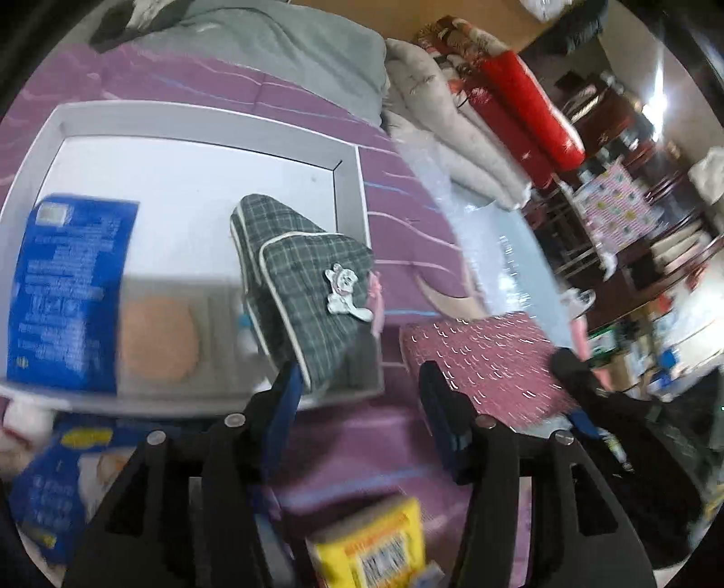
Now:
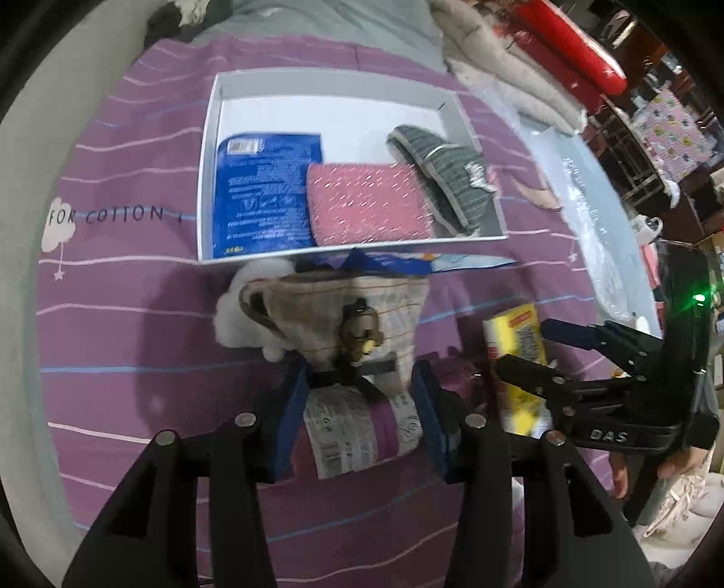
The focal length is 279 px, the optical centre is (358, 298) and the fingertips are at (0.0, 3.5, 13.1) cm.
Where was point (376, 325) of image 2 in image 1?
out of view
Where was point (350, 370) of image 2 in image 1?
out of view
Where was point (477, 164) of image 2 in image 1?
[348, 269]
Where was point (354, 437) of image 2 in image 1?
out of view
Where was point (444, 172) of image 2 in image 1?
[283, 276]
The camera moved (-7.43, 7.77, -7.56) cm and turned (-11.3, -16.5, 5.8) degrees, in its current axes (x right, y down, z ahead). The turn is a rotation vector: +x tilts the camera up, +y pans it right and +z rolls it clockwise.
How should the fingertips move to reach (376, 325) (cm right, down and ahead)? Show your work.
Match in image 1: out of view, so can't triangulate
Depth by eye ≈ 12.4 cm
Right of the camera = (x - centre x) · depth / focal length = (376 - 358) · 12.4 / 279 = 0.8 cm
Down from the camera = (y - centre y) · depth / focal length = (325 - 298) · 12.4 / 279 = 1.2 cm
Offset = (right, down, depth) - fingertips = (0.8, 1.2, 12.4) - (0.0, 3.5, 13.1) = (0.8, -2.3, -0.7) cm
Would closing now pinch that exact spot? no
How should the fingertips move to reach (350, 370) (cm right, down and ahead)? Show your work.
Match in image 1: out of view, so can't triangulate
Depth by eye ≈ 12.3 cm
Right of the camera = (x - centre x) · depth / focal length = (350 - 358) · 12.3 / 279 = -0.4 cm
Down from the camera = (y - centre y) · depth / focal length = (370 - 298) · 12.3 / 279 = 3.2 cm
Offset = (right, down, depth) - fingertips = (-0.4, 3.2, 12.3) - (0.0, 3.5, 13.1) = (-0.4, -0.3, -0.8) cm
Would closing now pinch that exact spot? yes
